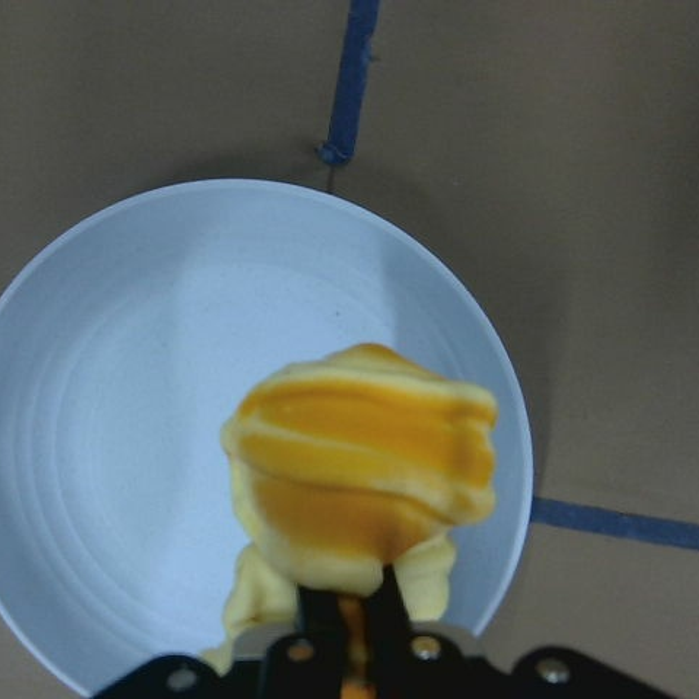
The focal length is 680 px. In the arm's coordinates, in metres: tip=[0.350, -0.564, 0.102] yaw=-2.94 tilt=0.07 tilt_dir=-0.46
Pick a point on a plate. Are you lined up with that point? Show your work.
Plate: at (123, 345)
Where the gripper would land: (338, 481)
Gap right in the picture ~ -0.079 m
Gap up in the picture ~ 0.054 m
Picture right, in the arm's axes = (cos(yaw), sin(yaw)) = (cos(-2.94), sin(-2.94)) = (-0.980, -0.200)
Picture up, in the arm's axes = (-sin(yaw), cos(yaw)) = (0.200, -0.980)
Move = gap right * picture right + gap up * picture up = -0.079 * (-0.980, -0.200) + 0.054 * (0.200, -0.980) = (0.088, -0.037) m
Goal = tip + move = (0.350, -0.564) + (0.088, -0.037) = (0.438, -0.601) m
Length of the move = sqrt(0.088**2 + (-0.037)**2) = 0.095 m
Lined up (within 0.02 m)? 0.095 >= 0.02, so no
